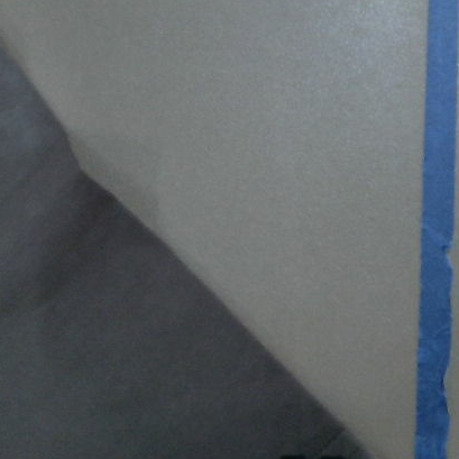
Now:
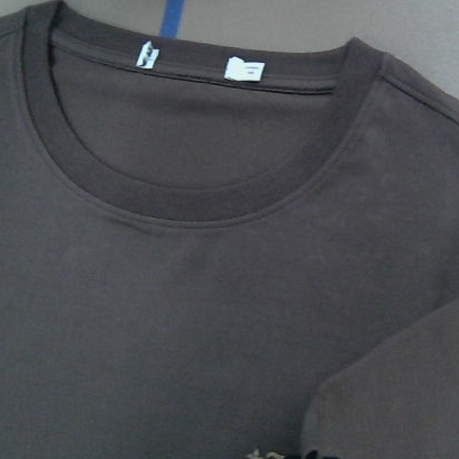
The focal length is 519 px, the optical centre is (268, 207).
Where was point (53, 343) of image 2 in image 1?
out of view
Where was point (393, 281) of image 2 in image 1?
out of view
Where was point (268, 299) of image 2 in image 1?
out of view
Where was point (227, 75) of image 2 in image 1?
out of view
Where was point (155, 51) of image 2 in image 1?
out of view
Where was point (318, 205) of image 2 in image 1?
out of view
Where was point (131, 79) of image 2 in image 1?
out of view
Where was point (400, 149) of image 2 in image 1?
out of view
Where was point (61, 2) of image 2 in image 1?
out of view
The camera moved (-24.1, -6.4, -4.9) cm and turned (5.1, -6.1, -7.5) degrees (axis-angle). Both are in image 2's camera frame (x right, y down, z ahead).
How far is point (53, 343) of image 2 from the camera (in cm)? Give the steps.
Same point in image 1: out of view, so can't triangulate
Depth: about 25.2 cm
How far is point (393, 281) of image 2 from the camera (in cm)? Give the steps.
Same point in image 1: out of view, so can't triangulate
Depth: about 24.2 cm
